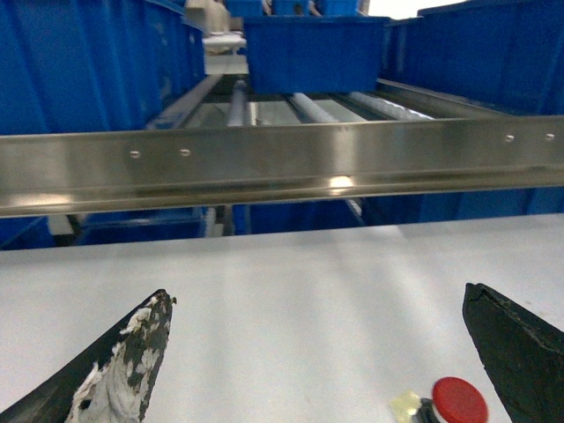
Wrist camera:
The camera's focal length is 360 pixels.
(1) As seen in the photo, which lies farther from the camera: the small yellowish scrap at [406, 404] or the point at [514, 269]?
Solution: The point at [514, 269].
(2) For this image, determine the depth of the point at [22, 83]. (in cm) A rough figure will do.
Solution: About 36 cm.
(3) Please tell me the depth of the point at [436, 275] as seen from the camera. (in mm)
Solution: About 466 mm.
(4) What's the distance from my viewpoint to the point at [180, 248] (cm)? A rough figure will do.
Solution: About 51 cm.
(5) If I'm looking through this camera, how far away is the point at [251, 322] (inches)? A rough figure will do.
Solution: About 16 in.
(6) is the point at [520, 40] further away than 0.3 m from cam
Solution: Yes.
